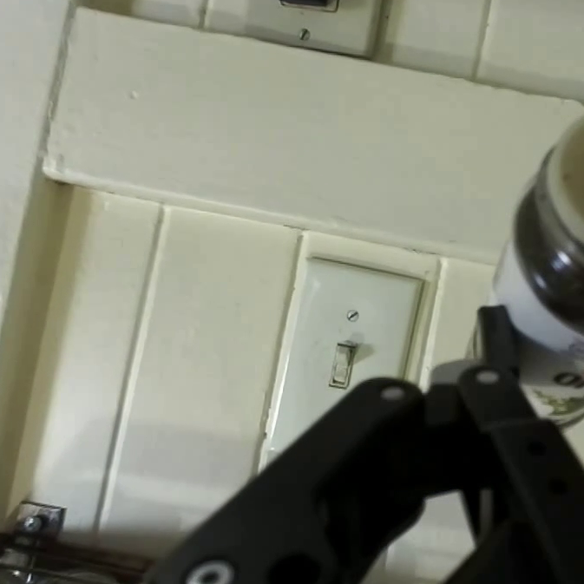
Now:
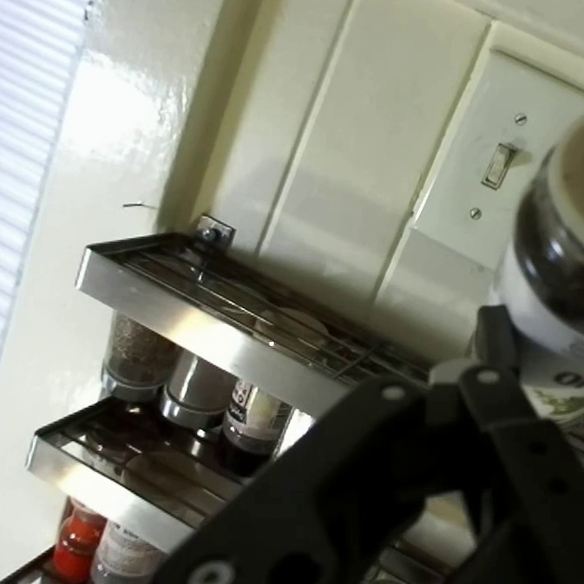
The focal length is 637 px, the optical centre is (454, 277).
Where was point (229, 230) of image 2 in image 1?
[57, 511]
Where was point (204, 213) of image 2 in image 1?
[23, 500]
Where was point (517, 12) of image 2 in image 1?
[324, 221]
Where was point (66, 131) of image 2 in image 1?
out of view
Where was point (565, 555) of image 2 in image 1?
on the gripper
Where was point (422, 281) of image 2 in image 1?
hidden
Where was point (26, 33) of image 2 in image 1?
out of view
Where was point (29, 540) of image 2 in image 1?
out of view
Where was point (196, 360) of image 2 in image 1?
out of view
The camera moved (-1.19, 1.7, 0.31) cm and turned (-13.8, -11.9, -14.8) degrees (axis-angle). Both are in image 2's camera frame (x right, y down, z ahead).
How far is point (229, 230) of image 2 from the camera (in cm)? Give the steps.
Same point in image 1: (57, 511)
Lens distortion: small
Without the rotation = (57, 511) rotated by (13.8, 11.9, 14.8) degrees = (211, 258)
Parallax in y = 258 - 230 = 28 px
Pixels from centre = 258 - 277 = -19 px
Depth = (focal length · move down - pixels from centre · move ahead) / parallax = (637 · 1.7 - (-19) · 0.31) / 28 = (1082.9 - (-5.89)) / 28 = 1088.79 / 28 = 38.9 cm
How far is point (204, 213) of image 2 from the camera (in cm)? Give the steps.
Same point in image 1: (23, 500)
Lens distortion: small
Without the rotation = (23, 500) rotated by (13.8, 11.9, 14.8) degrees = (186, 241)
Parallax in y = 241 - 213 = 28 px
Pixels from centre = 241 - 277 = -36 px
Depth = (focal length · move down - pixels from centre · move ahead) / parallax = (637 · 1.7 - (-36) · 0.31) / 28 = (1082.9 - (-11.16)) / 28 = 1094.06 / 28 = 39.1 cm
